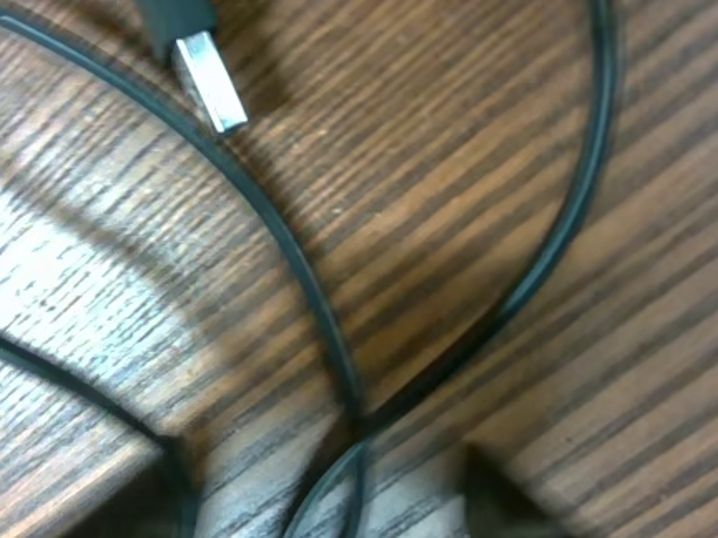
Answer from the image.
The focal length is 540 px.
[request] What's the distance to the spot at pixel (196, 386) from the camera position (centimetres)? Leave out the unit.
[reply] 9.1
[request] how far away is the spot at pixel (585, 231) from the camera in this shot
(Unit: centimetres) Leave out the unit.
[reply] 8.8
[request] Estimate the true distance between the spot at pixel (196, 386) and the spot at pixel (63, 102). (Unit: centimetres) Leave out the unit.
[reply] 5.0
[request] Check whether the distance from the camera to the spot at pixel (507, 201) is below 10 centimeters. (yes/no)
[reply] Yes.
